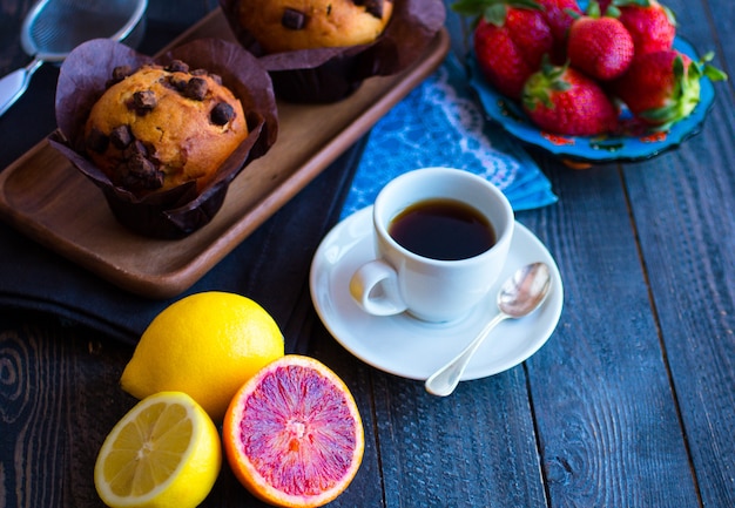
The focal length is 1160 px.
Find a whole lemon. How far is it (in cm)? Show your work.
Pixel: (203, 350)
Opposite edges: (120, 379), (276, 324)
Size in pixels = sqrt((276 - 120)^2 + (379 - 324)^2) = 165 px
Actual size: about 7.5 cm
Distance = focal length * actual size / size in pixels = 1160 * 7.5 / 165 = 52.7 cm
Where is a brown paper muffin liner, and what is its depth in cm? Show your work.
Pixel: (186, 196)
Opposite edges: (56, 119), (275, 140)
Size in pixels = sqrt((275 - 56)^2 + (140 - 119)^2) = 220 px
Actual size: about 11.6 cm
Distance = focal length * actual size / size in pixels = 1160 * 11.6 / 220 = 61.2 cm
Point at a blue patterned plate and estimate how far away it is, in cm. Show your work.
Pixel: (593, 143)
Opposite edges: (485, 110), (699, 129)
Size in pixels = sqrt((699 - 485)^2 + (129 - 110)^2) = 215 px
Actual size: about 12.4 cm
Distance = focal length * actual size / size in pixels = 1160 * 12.4 / 215 = 66.9 cm
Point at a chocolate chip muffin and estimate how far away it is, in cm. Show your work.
Pixel: (163, 127)
Opposite edges: (85, 141), (243, 113)
Size in pixels = sqrt((243 - 85)^2 + (141 - 113)^2) = 160 px
Actual size: about 8.3 cm
Distance = focal length * actual size / size in pixels = 1160 * 8.3 / 160 = 60.2 cm
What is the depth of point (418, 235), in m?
0.57
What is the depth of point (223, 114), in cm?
59.9
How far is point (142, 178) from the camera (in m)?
0.59
